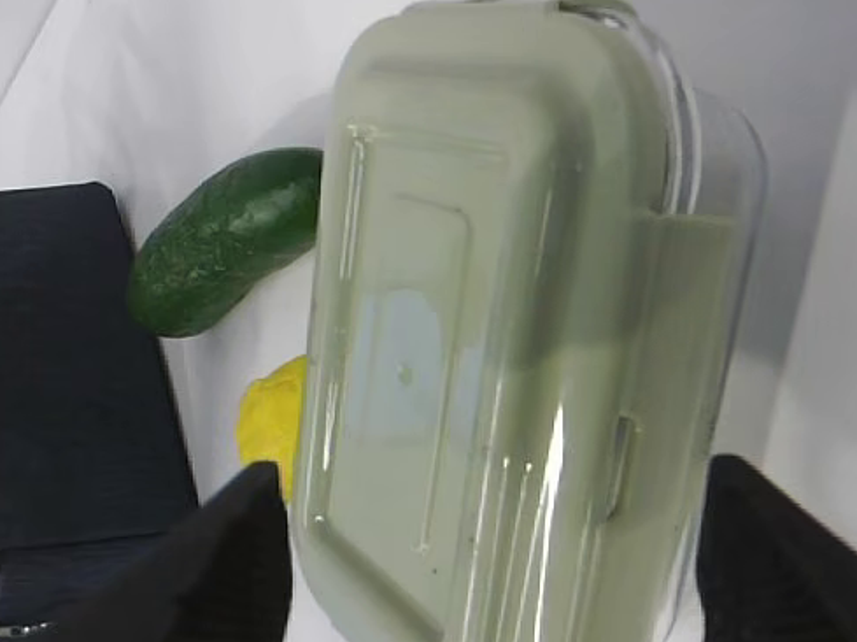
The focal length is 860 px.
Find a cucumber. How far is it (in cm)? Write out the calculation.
Position in the image: (244, 223)
Edges: (193, 192), (262, 278)
Size in the image = sqrt((262 - 193)^2 + (278 - 192)^2) = 110 px
Physical size: about 3.9 cm
Distance from the camera = focal length * physical size / size in the image = 860 * 3.9 / 110 = 30.5 cm
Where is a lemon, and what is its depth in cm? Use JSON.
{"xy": [265, 430], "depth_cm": 26.1}
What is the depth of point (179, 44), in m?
0.430
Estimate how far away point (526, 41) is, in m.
0.142
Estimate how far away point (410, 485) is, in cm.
17.1
